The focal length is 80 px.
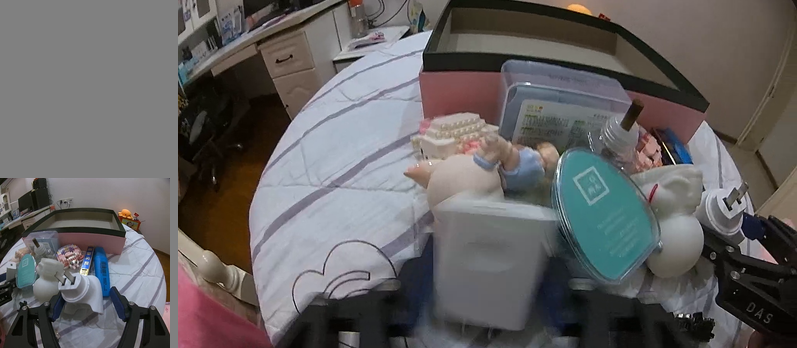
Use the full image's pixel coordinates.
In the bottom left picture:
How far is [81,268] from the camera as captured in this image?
0.13 metres

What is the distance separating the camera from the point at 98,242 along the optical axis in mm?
162

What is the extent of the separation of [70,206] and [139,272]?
1395 mm

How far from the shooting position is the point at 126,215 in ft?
2.73

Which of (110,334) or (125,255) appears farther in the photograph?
(125,255)

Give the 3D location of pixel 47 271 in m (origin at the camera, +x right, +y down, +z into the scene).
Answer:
(-0.051, 0.012, 0.102)

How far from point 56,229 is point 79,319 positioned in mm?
172

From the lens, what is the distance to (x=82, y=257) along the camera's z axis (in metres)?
0.16

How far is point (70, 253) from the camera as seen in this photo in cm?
15.3

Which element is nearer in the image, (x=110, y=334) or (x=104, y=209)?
(x=110, y=334)

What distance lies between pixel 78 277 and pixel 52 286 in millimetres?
43

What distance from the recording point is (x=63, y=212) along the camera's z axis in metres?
0.32

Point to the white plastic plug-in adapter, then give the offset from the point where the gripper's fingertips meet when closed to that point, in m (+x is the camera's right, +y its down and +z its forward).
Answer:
(82, 289), offset (-0.009, -0.018, -0.050)

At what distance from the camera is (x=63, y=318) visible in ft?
0.30

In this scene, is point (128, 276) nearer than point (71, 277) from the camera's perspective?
No

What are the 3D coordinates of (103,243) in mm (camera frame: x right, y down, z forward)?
(38, -40, 163)

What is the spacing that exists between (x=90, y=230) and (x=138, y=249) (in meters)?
0.14

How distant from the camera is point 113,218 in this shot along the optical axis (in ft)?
0.87
